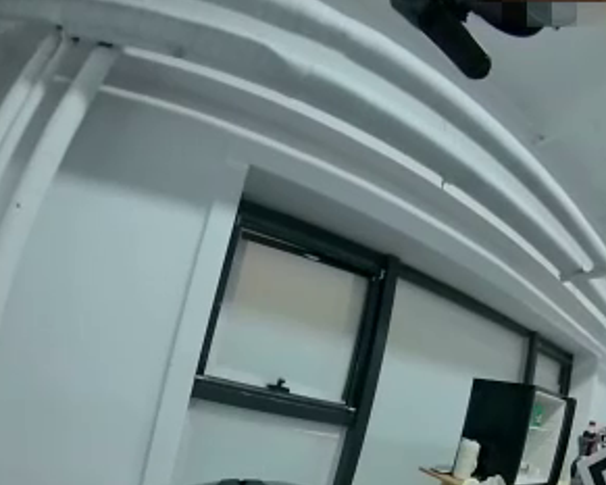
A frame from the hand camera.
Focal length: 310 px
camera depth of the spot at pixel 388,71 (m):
1.00
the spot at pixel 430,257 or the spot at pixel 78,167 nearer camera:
spot at pixel 78,167
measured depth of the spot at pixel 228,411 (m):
1.23
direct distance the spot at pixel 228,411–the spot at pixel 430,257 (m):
1.29
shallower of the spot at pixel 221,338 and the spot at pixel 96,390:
spot at pixel 96,390
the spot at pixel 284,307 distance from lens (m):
1.51
